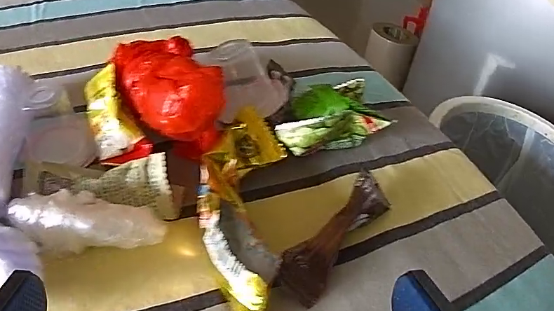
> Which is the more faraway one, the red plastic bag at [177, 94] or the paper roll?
paper roll
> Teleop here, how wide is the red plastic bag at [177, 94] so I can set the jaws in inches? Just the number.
1.6
